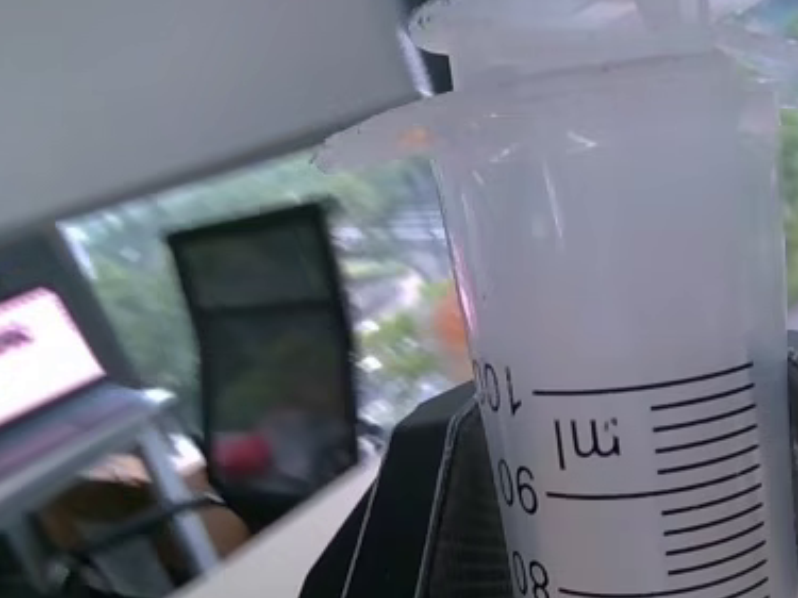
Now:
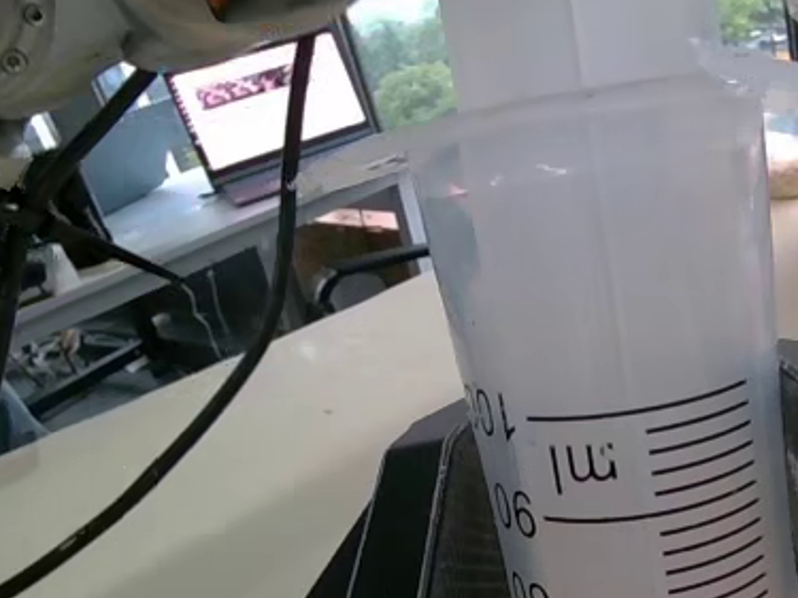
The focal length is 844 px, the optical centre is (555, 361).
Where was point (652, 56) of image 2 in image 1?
moved
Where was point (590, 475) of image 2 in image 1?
moved
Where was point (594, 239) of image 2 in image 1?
moved
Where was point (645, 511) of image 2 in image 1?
moved
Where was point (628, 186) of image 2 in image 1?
moved
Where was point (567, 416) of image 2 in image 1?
moved
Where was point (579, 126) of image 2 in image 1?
moved
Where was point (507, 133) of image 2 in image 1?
moved
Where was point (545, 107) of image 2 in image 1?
moved
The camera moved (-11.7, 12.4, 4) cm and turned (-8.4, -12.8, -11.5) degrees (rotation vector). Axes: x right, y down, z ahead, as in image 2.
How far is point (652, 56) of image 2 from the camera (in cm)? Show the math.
In image 1: it moved, so can't triangulate
Depth ≈ 7.4 cm
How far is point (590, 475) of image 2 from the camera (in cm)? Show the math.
In image 1: it moved, so can't triangulate
Depth ≈ 7.7 cm
